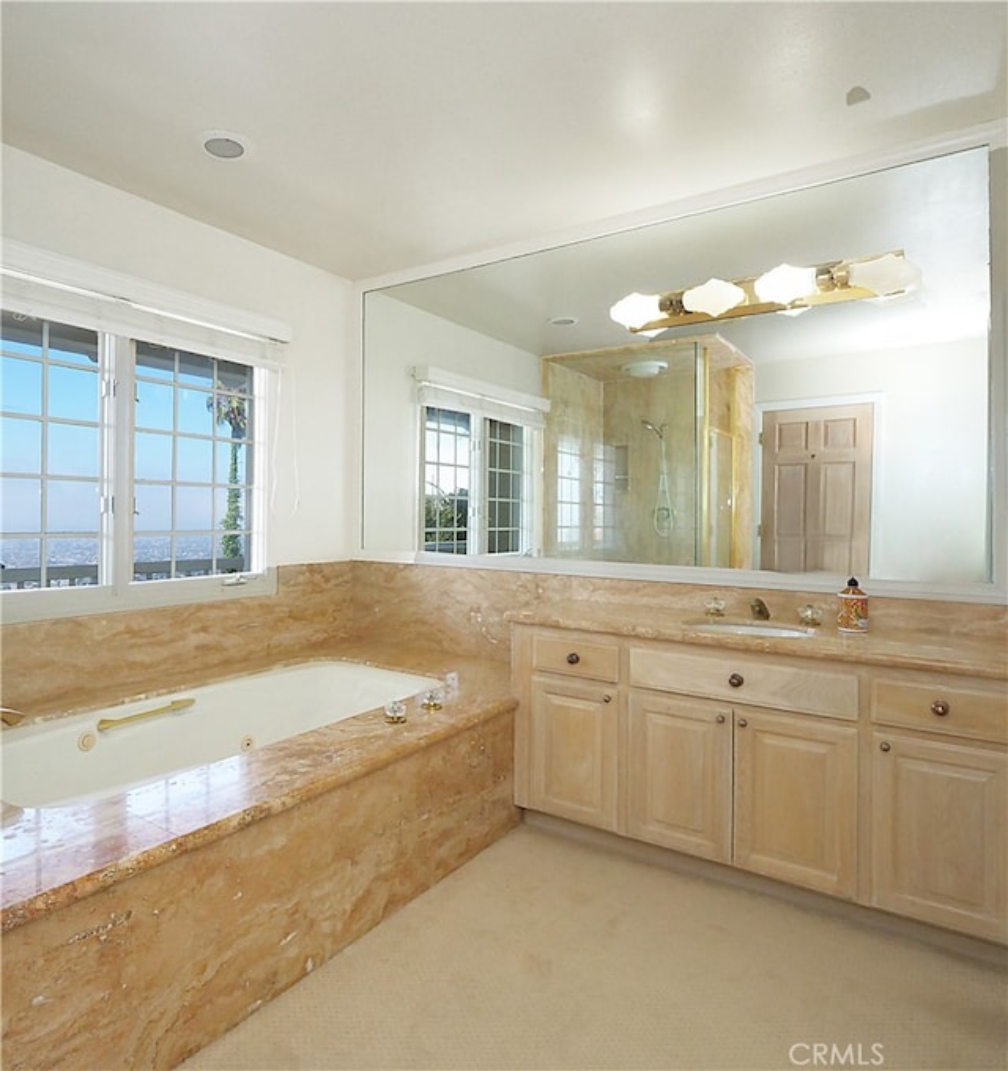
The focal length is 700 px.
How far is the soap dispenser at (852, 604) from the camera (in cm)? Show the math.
Opposite edges: (853, 576), (852, 632)
Physical size ≈ 18.4 cm
Size in pixels = √((853 - 852)² + (632 - 576)²) = 56 px
Distance = focal length · physical size / size in pixels = 700 · 18.4 / 56 = 230.0 cm
